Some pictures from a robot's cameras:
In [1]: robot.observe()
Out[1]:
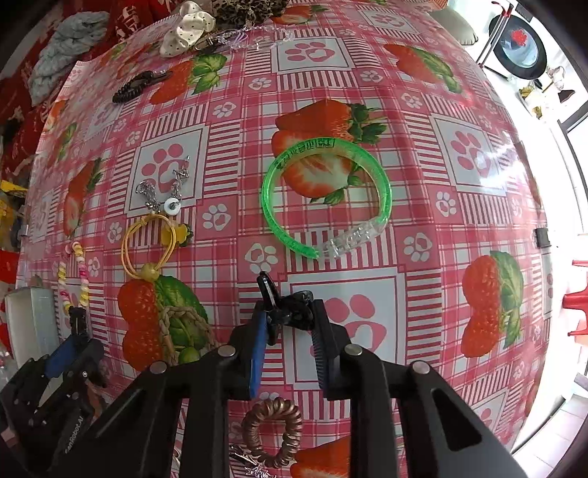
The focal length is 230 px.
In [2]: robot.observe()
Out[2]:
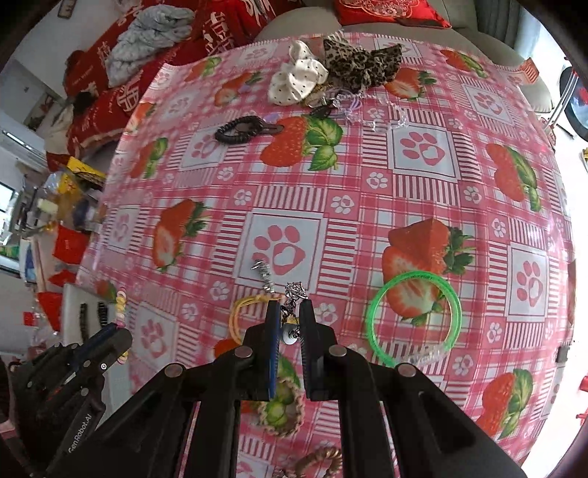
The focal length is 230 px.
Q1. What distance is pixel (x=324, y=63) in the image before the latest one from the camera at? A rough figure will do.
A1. 6in from the camera.

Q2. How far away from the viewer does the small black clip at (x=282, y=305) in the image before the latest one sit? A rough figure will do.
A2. Somewhere near 5in.

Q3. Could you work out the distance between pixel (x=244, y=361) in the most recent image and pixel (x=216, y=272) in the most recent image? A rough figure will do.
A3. Roughly 6in in a straight line.

